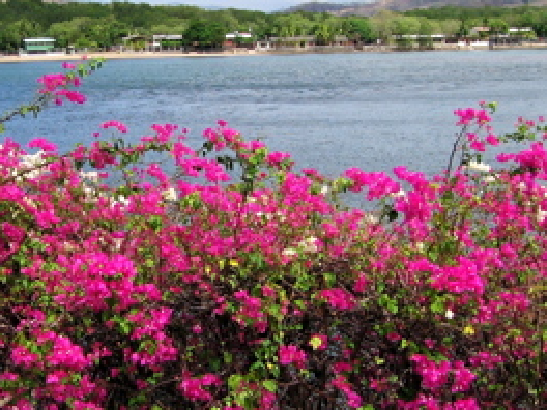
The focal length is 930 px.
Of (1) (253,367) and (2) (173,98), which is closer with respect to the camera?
(1) (253,367)

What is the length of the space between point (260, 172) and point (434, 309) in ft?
6.80

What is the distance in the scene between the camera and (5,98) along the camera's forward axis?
6358 centimetres

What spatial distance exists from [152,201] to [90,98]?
5669 centimetres

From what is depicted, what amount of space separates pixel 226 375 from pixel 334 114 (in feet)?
135

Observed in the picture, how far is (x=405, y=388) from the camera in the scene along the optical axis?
18.6ft

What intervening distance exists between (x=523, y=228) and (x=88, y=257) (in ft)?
10.1

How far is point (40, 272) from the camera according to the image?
5782 millimetres

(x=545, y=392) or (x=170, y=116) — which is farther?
(x=170, y=116)

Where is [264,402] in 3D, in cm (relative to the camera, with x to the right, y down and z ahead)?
(-6, 113, 536)

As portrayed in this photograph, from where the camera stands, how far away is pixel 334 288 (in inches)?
217

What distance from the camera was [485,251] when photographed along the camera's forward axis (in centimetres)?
598

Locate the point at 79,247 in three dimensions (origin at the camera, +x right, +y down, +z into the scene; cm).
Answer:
(-134, 29, 634)

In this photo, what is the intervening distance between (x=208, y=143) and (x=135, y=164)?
3.25 feet

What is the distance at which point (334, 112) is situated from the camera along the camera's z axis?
1869 inches

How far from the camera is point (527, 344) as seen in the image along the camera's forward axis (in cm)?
553

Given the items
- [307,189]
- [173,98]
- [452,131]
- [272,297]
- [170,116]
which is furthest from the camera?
[173,98]

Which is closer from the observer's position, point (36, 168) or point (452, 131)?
point (36, 168)

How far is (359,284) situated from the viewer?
5.55 metres

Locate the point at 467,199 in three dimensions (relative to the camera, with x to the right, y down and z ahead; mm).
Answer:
(1316, -35, 6738)

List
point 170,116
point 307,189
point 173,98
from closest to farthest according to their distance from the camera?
point 307,189 → point 170,116 → point 173,98

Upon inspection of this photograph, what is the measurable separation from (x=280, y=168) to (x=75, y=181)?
5.46ft

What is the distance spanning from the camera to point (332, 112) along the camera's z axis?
47.5m
